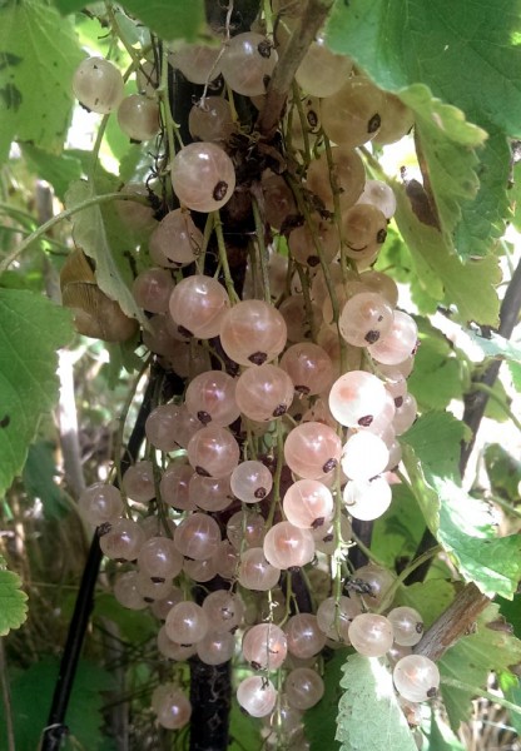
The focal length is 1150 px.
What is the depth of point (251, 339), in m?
0.17
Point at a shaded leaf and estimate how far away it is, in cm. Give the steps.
Pixel: (103, 250)
Opposite edges: (73, 184), (144, 324)
Apparent size = √((144 − 73)² + (324 − 184)²) = 157 px
True size ≈ 2.6 cm
Distance = focal length × true size ÷ apparent size = 1150 × 2.6 ÷ 157 = 19.0 cm
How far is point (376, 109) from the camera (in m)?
0.17
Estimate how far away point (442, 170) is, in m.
0.16
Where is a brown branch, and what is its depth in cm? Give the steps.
Pixel: (452, 622)
Opposite edges: (423, 656), (480, 592)
Apparent size = √((480 − 423)² + (656 − 592)²) = 86 px
True size ≈ 1.4 cm
Distance = focal length × true size ÷ apparent size = 1150 × 1.4 ÷ 86 = 18.7 cm
